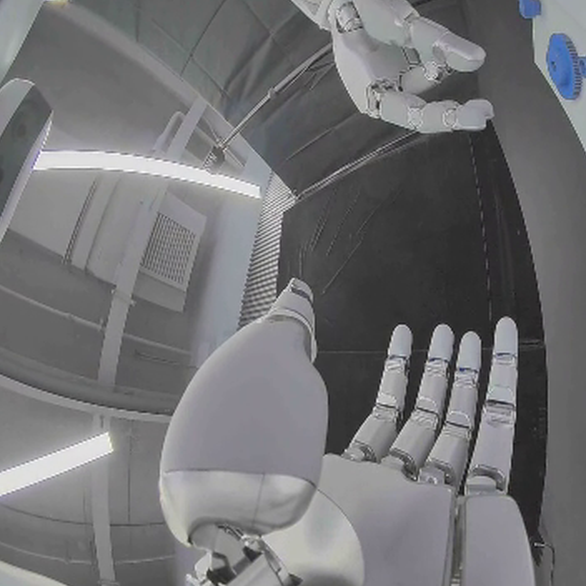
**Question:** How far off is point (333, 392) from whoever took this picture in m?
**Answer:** about 0.973m

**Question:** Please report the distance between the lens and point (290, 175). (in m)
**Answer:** about 1.517m

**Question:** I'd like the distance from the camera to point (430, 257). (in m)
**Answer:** about 0.732m

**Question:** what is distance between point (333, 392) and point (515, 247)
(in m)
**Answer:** about 0.860m

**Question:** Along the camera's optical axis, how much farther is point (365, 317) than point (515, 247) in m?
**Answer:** about 0.438m

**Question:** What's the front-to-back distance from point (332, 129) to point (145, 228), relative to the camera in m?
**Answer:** about 0.604m

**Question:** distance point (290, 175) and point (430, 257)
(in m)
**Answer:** about 1.084m

